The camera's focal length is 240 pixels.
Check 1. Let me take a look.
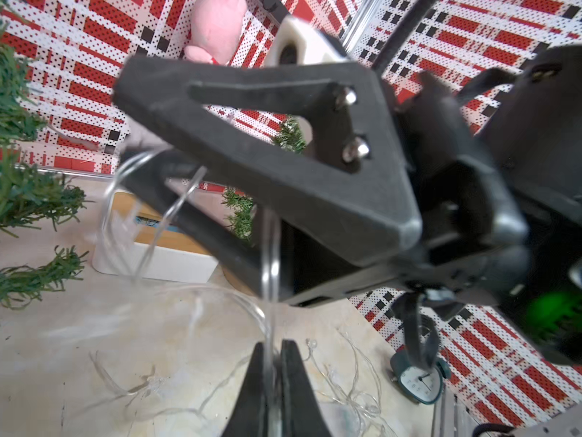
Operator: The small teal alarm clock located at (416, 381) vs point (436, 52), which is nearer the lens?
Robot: the small teal alarm clock located at (416, 381)
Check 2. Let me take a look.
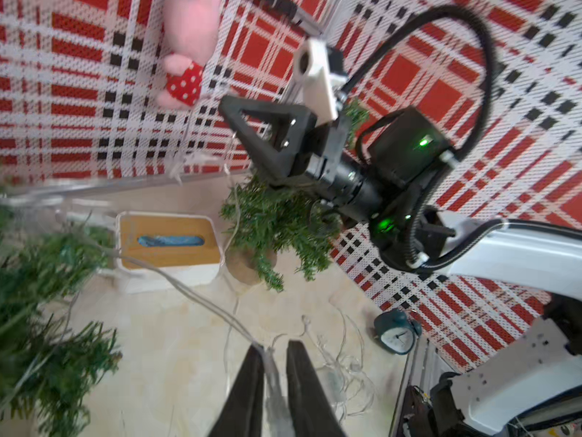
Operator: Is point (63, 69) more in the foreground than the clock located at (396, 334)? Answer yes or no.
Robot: yes
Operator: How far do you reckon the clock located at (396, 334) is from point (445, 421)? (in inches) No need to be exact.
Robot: 8 in
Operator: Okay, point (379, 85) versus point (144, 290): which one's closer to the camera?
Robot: point (144, 290)
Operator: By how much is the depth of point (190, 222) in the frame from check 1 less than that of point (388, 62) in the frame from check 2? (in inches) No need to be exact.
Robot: 23 in
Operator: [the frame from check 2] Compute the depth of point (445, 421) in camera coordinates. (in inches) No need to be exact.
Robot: 16 in
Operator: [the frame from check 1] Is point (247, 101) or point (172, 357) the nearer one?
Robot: point (247, 101)
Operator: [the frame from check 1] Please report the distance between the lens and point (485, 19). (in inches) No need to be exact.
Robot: 24 in
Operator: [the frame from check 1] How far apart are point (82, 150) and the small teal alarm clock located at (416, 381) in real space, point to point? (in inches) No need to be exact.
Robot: 32 in
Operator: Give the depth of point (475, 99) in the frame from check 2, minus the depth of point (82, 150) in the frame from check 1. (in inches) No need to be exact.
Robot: 5 in
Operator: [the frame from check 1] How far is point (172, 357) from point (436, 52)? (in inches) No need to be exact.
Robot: 33 in
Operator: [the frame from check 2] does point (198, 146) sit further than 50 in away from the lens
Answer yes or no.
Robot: no
